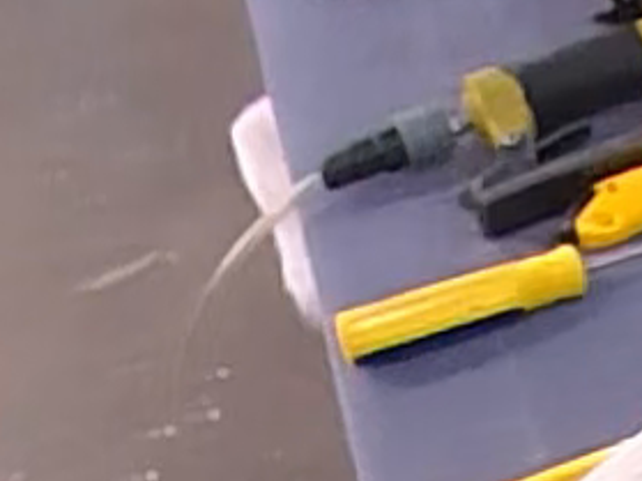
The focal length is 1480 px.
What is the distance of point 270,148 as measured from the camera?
1085 mm

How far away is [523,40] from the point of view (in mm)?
964

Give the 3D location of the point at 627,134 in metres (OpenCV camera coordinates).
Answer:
(0.157, -0.055, 0.756)

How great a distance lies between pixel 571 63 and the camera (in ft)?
2.681

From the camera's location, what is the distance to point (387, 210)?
792 millimetres

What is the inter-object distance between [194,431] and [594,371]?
1257mm

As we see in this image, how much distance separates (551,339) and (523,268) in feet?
0.124

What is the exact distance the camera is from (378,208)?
79.4 centimetres

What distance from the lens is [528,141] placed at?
2.473 ft

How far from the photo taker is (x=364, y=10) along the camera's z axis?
972 mm

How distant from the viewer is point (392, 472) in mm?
679

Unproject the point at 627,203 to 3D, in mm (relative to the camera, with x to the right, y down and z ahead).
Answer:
(149, -19, 718)

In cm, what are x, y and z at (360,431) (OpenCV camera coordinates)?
(1.8, 8.9, 69.4)

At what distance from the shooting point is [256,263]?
175.8 centimetres
